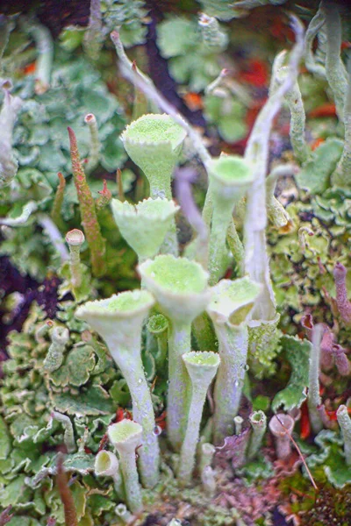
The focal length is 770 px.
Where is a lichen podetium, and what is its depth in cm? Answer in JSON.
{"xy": [87, 210], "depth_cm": 9.5}
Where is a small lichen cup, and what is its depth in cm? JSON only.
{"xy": [128, 360], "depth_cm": 7.5}
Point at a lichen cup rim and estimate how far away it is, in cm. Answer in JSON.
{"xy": [116, 309], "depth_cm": 7.1}
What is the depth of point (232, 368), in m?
0.082
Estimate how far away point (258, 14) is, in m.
0.112
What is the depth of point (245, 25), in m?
0.114
